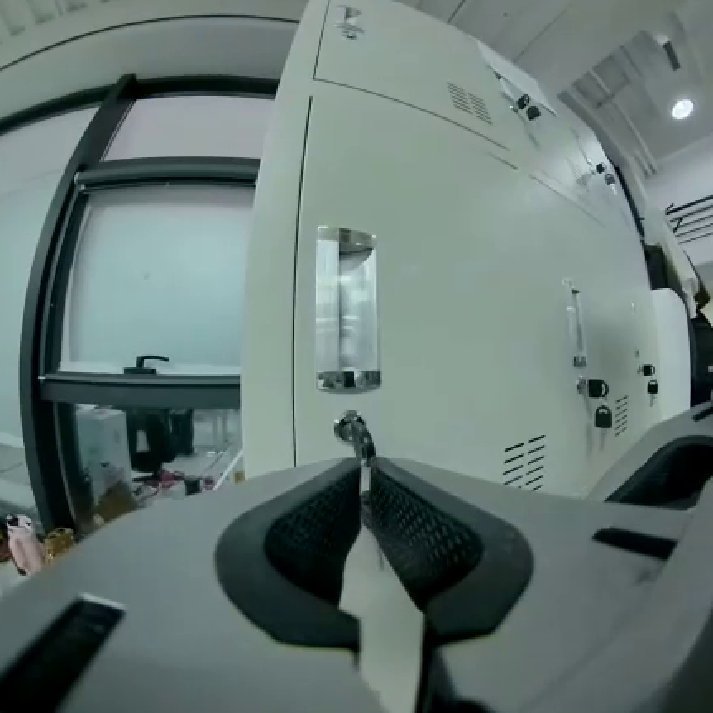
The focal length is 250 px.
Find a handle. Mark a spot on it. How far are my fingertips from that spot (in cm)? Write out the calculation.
Where the fingertips would meet: at (386, 451), depth ≈ 11.0 cm
Handle: at (348, 328), depth ≈ 16.2 cm
Forward = object depth - fingertip depth = 16.2 - 11.0 = 5.2 cm
Right of the fingertips ≈ -2.2 cm
Down from the fingertips ≈ -5.8 cm
Total distance = √(forward² + right² + down²) = √(5.2² + (-2.2)² + (-5.8)²) = 8.1 cm
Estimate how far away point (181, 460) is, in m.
0.733
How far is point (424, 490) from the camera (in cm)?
7.7
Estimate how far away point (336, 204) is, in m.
0.169
